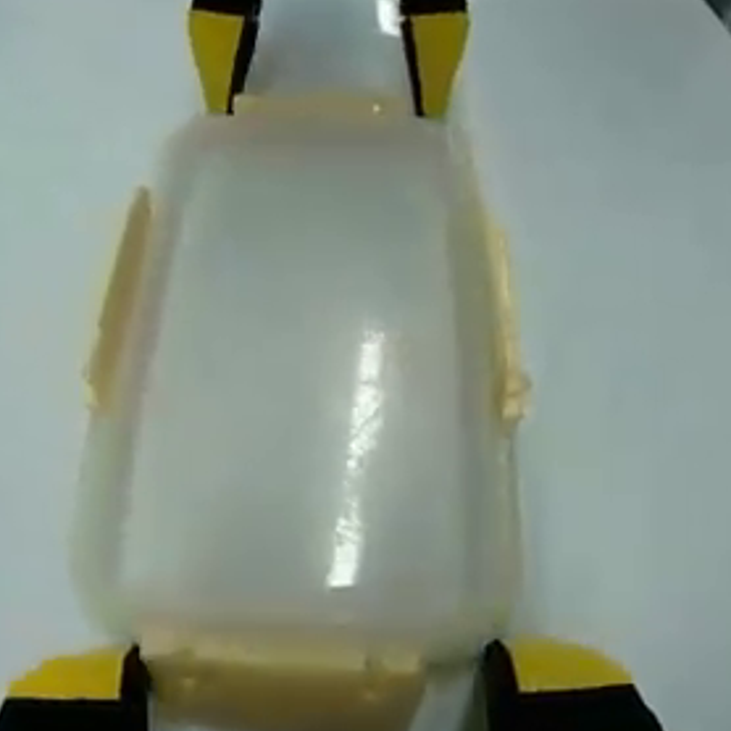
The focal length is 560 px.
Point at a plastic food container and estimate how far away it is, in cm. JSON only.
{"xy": [295, 529], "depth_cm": 12.9}
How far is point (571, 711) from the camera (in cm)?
7.4
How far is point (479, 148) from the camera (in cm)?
19.5
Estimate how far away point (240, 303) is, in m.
0.160
